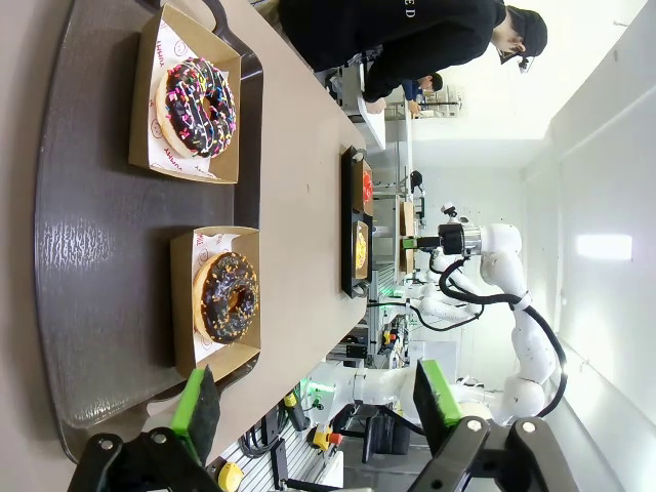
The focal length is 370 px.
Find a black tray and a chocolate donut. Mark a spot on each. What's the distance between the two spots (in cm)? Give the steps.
Black tray: at (354, 287), depth: about 98.5 cm
Chocolate donut: at (227, 289), depth: about 34.9 cm
Difference across the image: about 17.8 cm
Depth difference = 98.5 - 34.9 = 63.6 cm
Distance = sqrt(difference across the image^2 + depth difference^2) = sqrt(17.8^2 + 63.6^2) = 66.0 cm
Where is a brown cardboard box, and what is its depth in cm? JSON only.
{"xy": [203, 43], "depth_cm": 31.2}
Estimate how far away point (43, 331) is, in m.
0.187
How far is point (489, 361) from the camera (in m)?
4.024
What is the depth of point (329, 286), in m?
0.813
